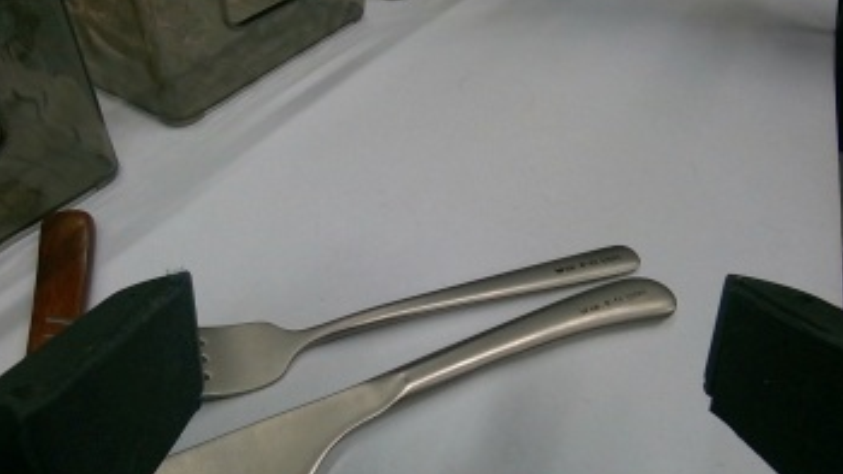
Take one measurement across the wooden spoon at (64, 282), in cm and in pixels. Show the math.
Physical size ≈ 1.5 cm
Edges: (37, 279), (87, 285)
Size in the image = √((87 − 37)² + (285 − 279)²) = 50 px
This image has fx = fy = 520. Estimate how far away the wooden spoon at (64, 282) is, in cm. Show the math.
Depth = focal length × physical size ÷ size in the image = 520 × 1.5 ÷ 50 = 15.6 cm
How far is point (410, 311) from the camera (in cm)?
17.2
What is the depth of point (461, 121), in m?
0.252
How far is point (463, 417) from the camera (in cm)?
15.2
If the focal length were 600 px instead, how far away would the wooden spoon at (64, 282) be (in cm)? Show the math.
Depth = focal length × physical size ÷ size in the image = 600 × 1.5 ÷ 50 = 18.0 cm
